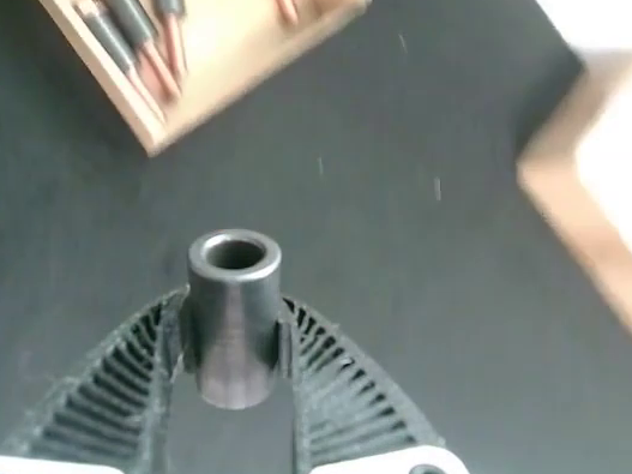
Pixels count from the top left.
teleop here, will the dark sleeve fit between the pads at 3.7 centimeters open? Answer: Yes
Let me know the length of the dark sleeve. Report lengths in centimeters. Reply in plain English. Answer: Somewhere around 4 centimeters.
